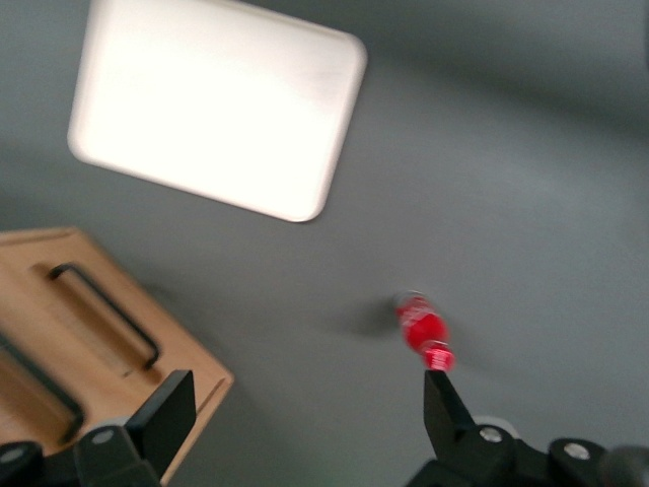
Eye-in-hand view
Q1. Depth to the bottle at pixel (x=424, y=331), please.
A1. 45.4 cm

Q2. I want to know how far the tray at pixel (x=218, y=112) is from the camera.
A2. 56.6 cm

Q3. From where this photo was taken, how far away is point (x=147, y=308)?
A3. 58.9 cm

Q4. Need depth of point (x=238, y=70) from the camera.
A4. 55.6 cm

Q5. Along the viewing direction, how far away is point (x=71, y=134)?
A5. 57.9 cm

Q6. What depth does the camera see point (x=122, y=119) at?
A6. 57.2 cm

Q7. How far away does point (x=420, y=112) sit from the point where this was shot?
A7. 55.2 cm

